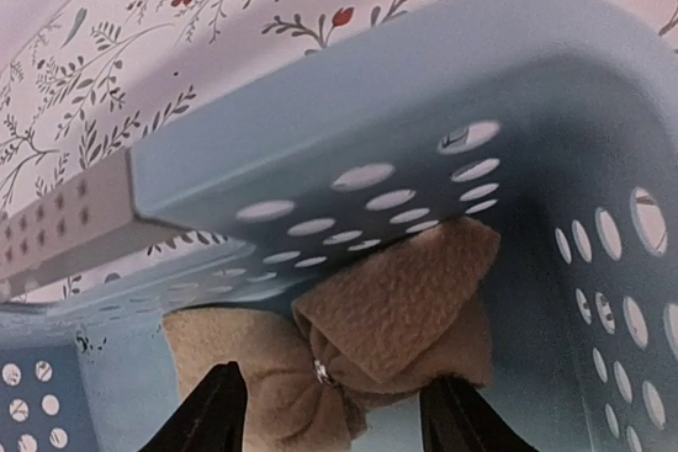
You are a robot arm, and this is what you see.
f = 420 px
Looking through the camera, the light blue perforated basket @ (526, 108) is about 2.0 inches away.
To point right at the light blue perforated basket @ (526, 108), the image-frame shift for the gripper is up.
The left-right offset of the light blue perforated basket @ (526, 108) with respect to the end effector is 1.0 inches to the right.
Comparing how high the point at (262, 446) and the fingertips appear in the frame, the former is lower.
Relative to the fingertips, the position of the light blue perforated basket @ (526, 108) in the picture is higher.
